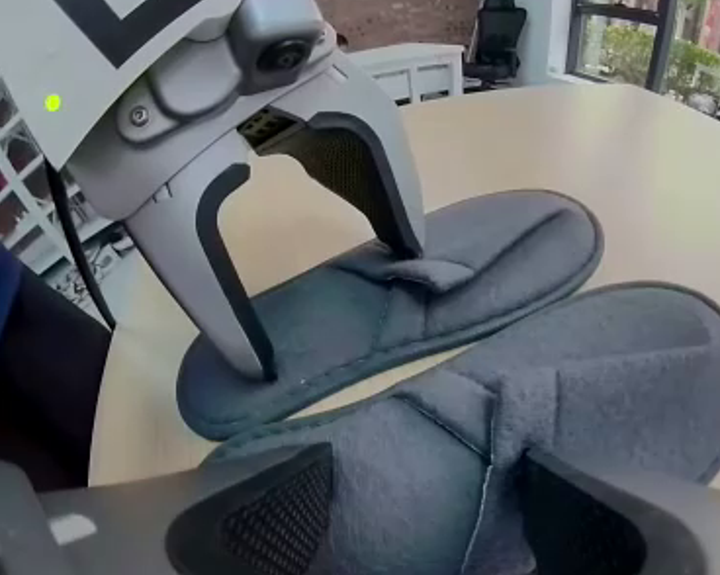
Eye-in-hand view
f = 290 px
In terms of distance to the camera, between pixel 180,437 and pixel 470,548 the larger belongs to pixel 180,437.
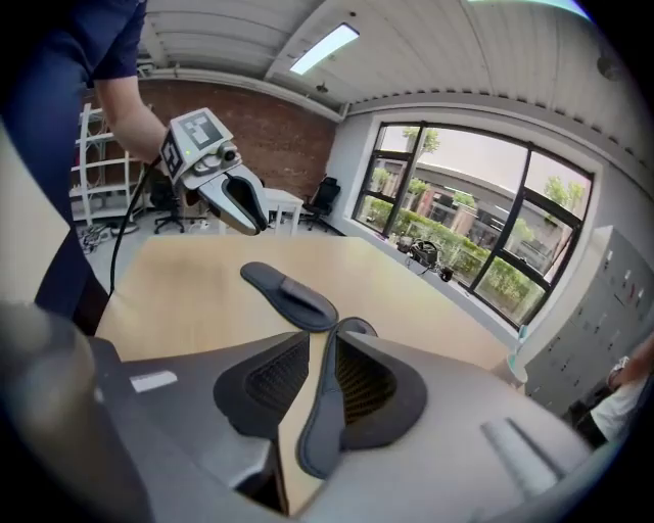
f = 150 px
In terms of distance to the camera, between pixel 370,208 and pixel 217,312 the larger belongs to pixel 370,208.
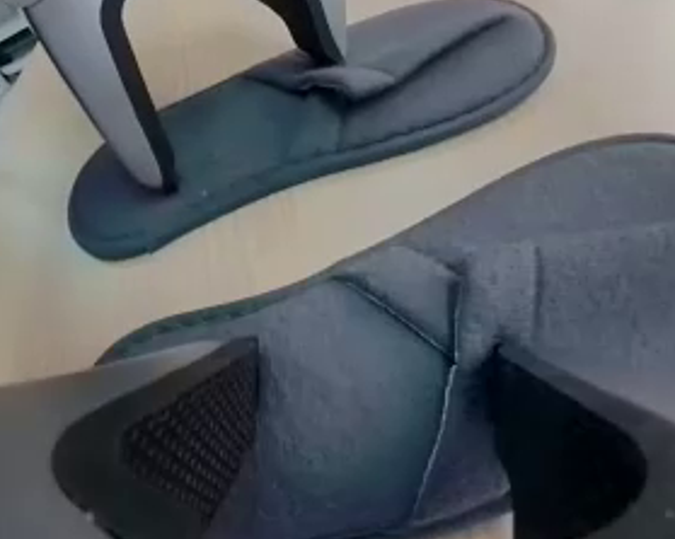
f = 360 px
In terms of distance to the camera, between pixel 151,242 and pixel 622,373 the larger belongs to pixel 151,242.
